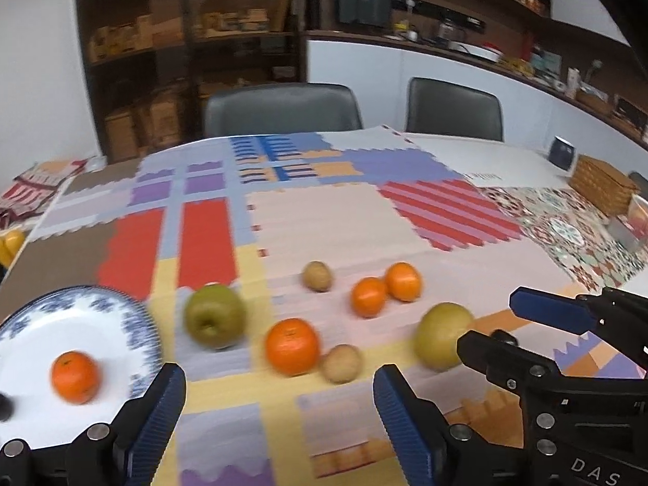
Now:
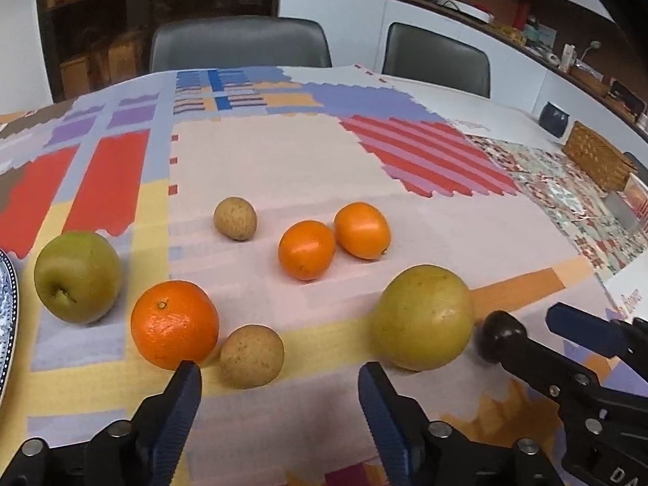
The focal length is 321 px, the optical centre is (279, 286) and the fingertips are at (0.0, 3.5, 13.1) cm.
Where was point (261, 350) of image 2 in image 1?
[349, 360]
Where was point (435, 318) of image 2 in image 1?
[450, 336]
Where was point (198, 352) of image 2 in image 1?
[310, 363]
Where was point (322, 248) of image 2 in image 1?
[379, 295]
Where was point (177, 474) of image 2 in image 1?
[297, 439]
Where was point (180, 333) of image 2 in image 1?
[302, 351]
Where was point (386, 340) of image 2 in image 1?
[421, 352]
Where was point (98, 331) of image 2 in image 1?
[227, 354]
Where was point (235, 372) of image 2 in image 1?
[333, 374]
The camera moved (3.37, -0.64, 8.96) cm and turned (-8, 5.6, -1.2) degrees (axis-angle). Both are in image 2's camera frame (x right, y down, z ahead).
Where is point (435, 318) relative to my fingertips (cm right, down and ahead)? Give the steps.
Same point in image 1: (450, 336)
Lens distortion: too large to triangulate
Depth ≈ 12.2 cm
Right of the camera ≈ 6.5 cm
Down from the camera ≈ 1.3 cm
Offset = (right, down, depth) - fingertips = (6.5, 1.3, 12.2) - (0.0, 3.5, 13.1) = (6.5, -2.2, -0.9) cm
Is that point where the fingertips would close? no
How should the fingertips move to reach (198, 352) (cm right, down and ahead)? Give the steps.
Same point in image 1: (310, 363)
Lens distortion: small
Corrected for the turn = (310, 363) rotated by (8, -5.6, 1.2) degrees = (277, 317)
Disparity in x = 277 - 198 = 79 px
Pixels from centre = 277 - 279 = -2 px
Depth = (focal length × move right - pixels from centre × move ahead) / disparity = (321 × 3.37 - (-2) × 8.96) / 79 = (1081.77 - (-17.92)) / 79 = 1099.69 / 79 = 13.9 cm
Right of the camera ≈ -3.6 cm
Down from the camera ≈ 3.0 cm
Offset = (right, down, depth) - fingertips = (-3.6, 3.0, 13.9) - (0.0, 3.5, 13.1) = (-3.6, -0.5, 0.8) cm
Is that point where the fingertips would close? maybe
